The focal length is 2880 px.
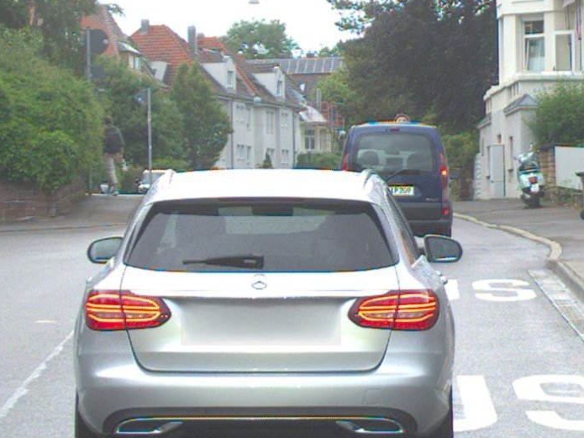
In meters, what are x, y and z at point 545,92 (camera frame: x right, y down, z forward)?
(6.35, -3.15, 71.84)

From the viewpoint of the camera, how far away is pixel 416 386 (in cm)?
1228

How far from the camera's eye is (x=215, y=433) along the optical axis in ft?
40.5

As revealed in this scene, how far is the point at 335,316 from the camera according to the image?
12.4 m

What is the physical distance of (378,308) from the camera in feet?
40.7

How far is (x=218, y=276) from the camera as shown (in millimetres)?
12401

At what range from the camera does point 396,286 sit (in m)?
12.4

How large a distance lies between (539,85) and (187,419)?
62.0m

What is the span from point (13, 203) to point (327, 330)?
139ft

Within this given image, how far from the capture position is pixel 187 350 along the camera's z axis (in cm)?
1232

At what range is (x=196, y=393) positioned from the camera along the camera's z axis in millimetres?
12250

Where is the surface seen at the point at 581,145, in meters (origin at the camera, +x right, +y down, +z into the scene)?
(6.55, -1.64, 64.93)

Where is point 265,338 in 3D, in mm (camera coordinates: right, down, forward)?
(-111, 506, 12292)

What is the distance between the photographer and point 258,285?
40.5 feet
